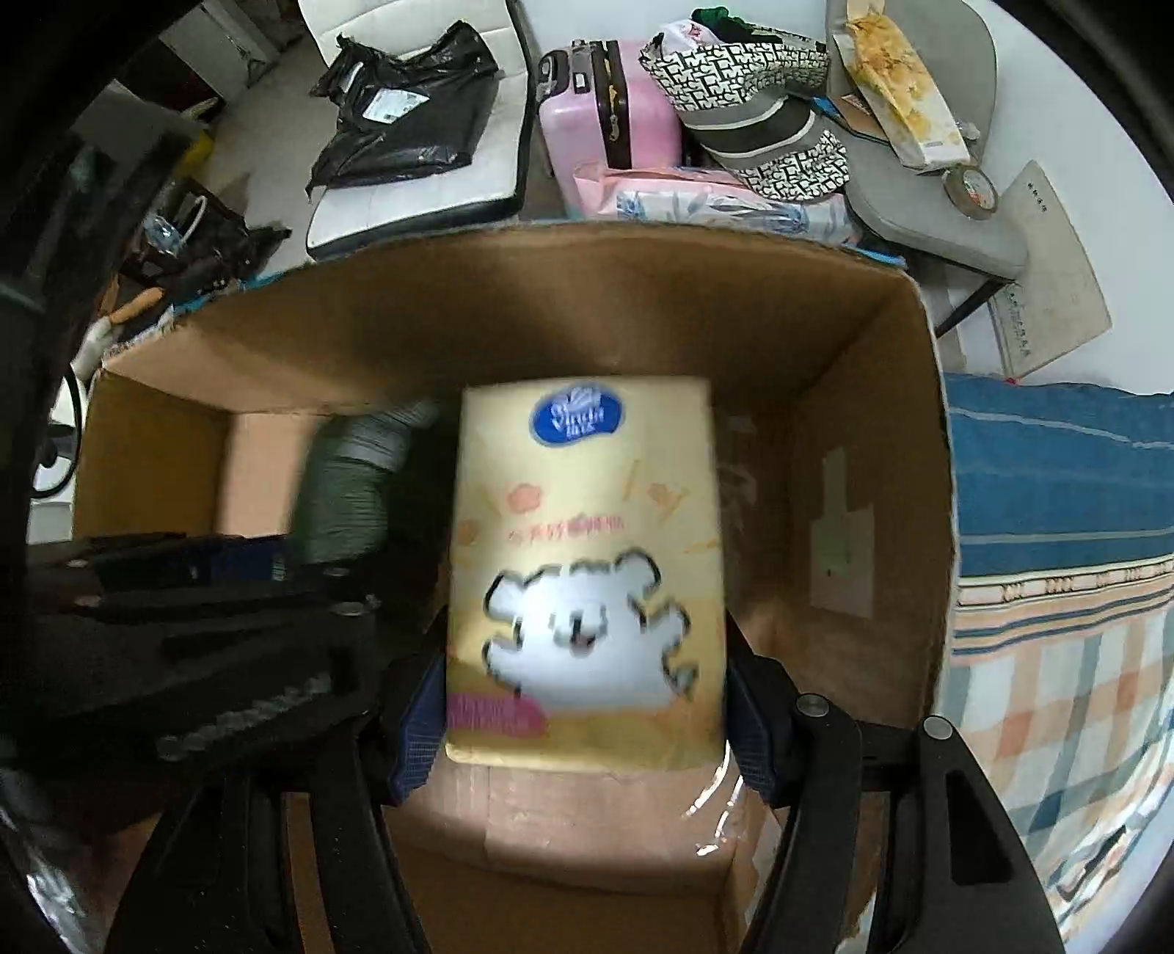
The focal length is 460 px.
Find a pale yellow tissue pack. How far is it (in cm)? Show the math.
Position in the image: (585, 607)
Endpoints: (452, 572), (721, 575)
Span in pixels = sqrt((721 - 452)**2 + (575 - 572)**2) = 269 px
Actual span ~ 5.5 cm
Distance from the camera = focal length * actual span / span in pixels = 460 * 5.5 / 269 = 9.4 cm
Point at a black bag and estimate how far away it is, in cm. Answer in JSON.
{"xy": [413, 117], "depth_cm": 54.5}
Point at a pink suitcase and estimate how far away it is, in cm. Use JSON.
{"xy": [601, 111], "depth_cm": 50.9}
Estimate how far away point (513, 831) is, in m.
0.164
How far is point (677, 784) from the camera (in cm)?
15.8
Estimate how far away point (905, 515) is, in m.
0.079
